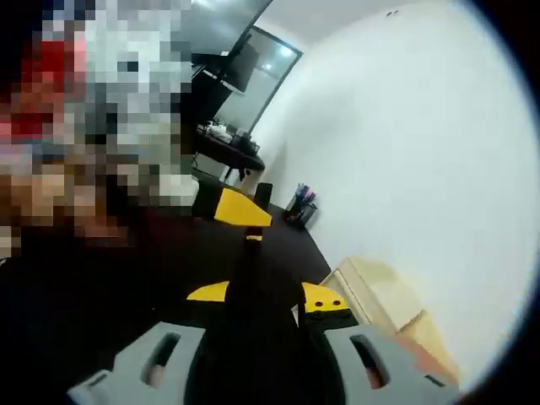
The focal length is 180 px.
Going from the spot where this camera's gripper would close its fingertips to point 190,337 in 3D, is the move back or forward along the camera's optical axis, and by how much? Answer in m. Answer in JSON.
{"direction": "back", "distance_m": 0.078}

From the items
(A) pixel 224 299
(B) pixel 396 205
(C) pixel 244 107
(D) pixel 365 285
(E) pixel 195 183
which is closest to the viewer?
(A) pixel 224 299

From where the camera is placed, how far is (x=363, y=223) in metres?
0.45

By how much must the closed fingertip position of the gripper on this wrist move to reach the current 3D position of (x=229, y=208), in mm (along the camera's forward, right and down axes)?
(8, -42, -50)

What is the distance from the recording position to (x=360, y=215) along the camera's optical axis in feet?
1.54

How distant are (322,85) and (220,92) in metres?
0.67

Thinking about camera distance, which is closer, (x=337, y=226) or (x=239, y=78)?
(x=337, y=226)

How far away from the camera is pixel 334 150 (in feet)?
2.21

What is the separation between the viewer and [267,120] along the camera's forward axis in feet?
5.96

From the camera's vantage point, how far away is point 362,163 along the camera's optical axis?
521mm

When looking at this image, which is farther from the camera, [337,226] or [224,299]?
[337,226]

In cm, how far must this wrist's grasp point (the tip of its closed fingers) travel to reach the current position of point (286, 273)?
26.5

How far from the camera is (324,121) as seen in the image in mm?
819

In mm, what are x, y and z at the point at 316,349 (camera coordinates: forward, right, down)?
(48, 18, 56)

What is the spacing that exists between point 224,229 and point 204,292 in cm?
30.9

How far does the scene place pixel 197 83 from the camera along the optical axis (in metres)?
0.73

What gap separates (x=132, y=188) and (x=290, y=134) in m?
1.15

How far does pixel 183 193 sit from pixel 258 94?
2461 millimetres

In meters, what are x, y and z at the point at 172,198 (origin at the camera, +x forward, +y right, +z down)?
(0.119, -0.071, -0.003)

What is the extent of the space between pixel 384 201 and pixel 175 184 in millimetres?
477

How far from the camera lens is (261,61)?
188.2 centimetres

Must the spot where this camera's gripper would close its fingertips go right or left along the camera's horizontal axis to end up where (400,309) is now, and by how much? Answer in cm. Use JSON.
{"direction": "right", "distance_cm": 18.5}

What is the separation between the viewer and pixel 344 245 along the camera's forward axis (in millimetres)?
481

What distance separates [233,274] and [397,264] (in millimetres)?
359

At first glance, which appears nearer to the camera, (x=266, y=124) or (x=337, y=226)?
(x=337, y=226)

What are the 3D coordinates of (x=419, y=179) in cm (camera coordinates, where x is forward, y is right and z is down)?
(32.1, 37.3, -5.6)

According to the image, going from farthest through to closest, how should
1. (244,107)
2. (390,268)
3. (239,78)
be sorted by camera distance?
(244,107) → (239,78) → (390,268)
